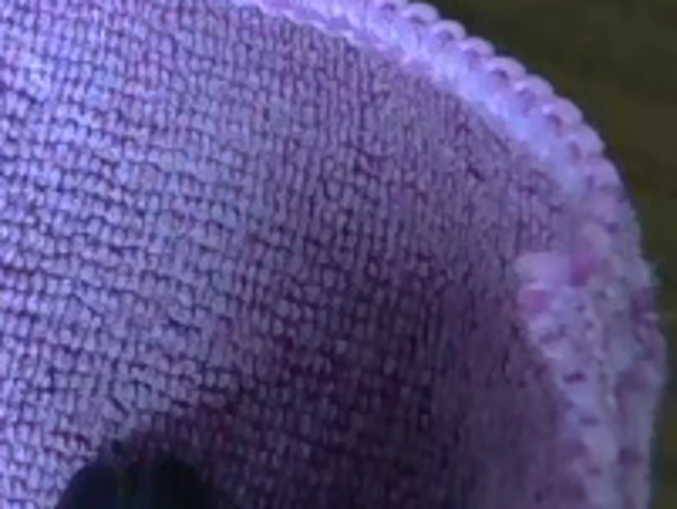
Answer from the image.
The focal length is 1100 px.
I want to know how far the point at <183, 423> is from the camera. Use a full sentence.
The camera is separated from the point at <183, 423> by 3.9 in.

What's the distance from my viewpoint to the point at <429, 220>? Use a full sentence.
From where the picture was taken, the point at <429, 220> is about 3.9 in away.

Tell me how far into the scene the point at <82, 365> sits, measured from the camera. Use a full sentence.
The estimated depth of the point at <82, 365> from the camera is 3.9 in.

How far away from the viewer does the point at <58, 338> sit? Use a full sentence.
The estimated depth of the point at <58, 338> from the camera is 3.9 in.

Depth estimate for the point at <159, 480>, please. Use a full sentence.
The distance from the camera to the point at <159, 480> is 3.5 in.

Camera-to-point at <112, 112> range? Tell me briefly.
The depth at the point at <112, 112> is 3.9 in.

